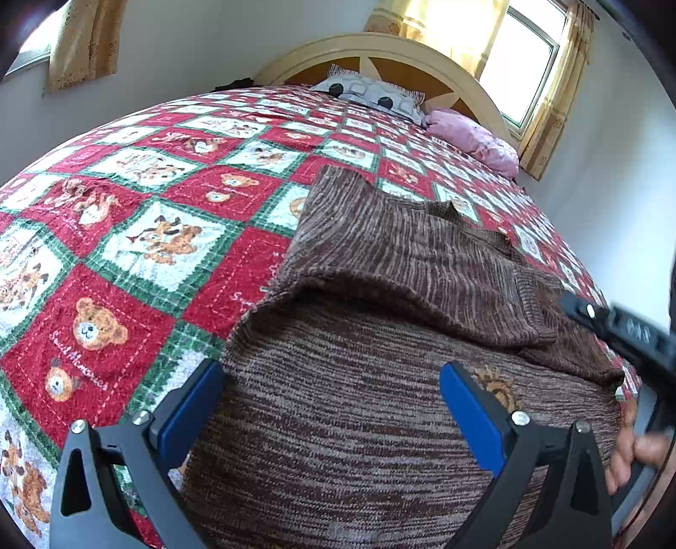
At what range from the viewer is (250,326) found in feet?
0.40

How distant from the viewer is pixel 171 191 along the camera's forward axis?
0.19 m

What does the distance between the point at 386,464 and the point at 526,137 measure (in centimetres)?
203.6

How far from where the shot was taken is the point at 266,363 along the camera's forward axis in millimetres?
113

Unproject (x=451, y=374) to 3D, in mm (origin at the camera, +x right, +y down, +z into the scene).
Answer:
(49, 42, 98)

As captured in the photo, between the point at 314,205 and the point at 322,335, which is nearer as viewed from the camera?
the point at 322,335

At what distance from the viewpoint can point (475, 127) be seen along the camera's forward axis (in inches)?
44.19

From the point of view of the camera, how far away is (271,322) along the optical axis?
12.8cm

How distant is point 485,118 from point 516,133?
30.1 cm

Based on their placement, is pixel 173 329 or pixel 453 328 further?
pixel 453 328

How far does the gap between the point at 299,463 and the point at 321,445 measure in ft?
0.04

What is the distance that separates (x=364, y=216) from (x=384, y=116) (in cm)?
106.3

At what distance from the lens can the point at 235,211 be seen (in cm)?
19.6

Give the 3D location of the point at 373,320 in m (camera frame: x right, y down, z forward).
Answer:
(0.021, 0.027, 0.151)

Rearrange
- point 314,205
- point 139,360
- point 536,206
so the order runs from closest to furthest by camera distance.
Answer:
1. point 139,360
2. point 314,205
3. point 536,206

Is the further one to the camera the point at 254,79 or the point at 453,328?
the point at 254,79

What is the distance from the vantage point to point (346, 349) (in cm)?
13.1

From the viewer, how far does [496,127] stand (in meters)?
1.29

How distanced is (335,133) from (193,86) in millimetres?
1699

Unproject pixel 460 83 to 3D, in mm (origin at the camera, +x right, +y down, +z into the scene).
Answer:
(778, -1209, 1178)

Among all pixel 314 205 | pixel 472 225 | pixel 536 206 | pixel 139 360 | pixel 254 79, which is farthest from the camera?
pixel 254 79

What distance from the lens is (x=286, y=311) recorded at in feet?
0.44

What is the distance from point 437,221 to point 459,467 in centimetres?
23.4
